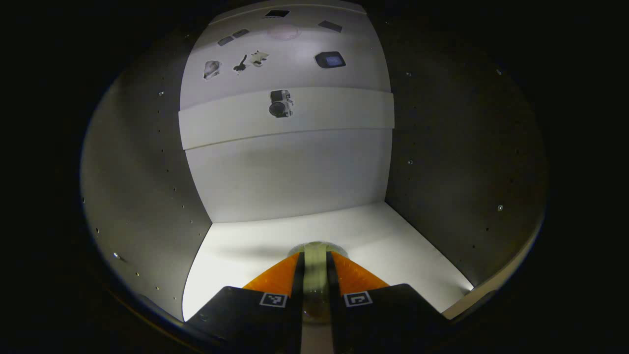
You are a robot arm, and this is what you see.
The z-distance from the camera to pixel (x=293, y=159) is 9.2 in.
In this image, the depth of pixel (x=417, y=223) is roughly 8.1 in.
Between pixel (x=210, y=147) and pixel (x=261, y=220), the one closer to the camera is pixel (x=210, y=147).
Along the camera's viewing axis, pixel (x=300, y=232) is 9.4 in out.
